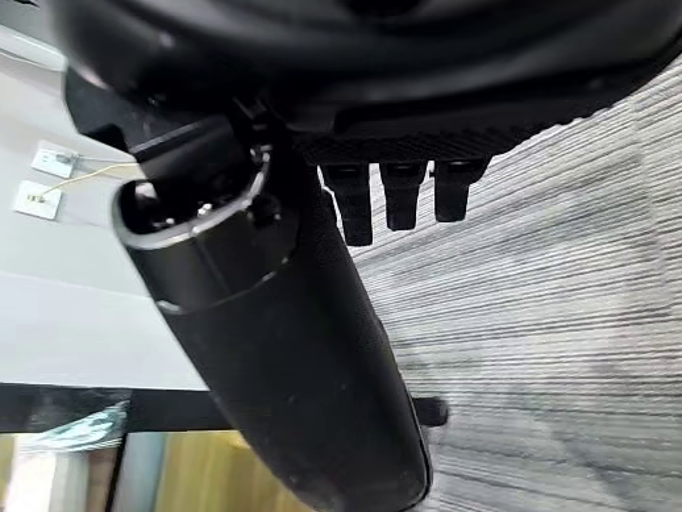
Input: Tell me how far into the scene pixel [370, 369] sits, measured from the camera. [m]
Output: From the lens, pixel [370, 369] is about 0.074 m away.
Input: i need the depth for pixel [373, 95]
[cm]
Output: The z-distance from the camera to pixel [373, 95] is 5.0 cm.
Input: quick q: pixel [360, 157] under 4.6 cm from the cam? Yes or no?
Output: no
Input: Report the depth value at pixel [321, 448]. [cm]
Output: From the lens, pixel [321, 448] is about 7.5 cm away.
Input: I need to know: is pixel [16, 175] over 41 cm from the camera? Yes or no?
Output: yes
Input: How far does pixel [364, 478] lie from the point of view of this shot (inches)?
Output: The depth of pixel [364, 478] is 3.2 in.
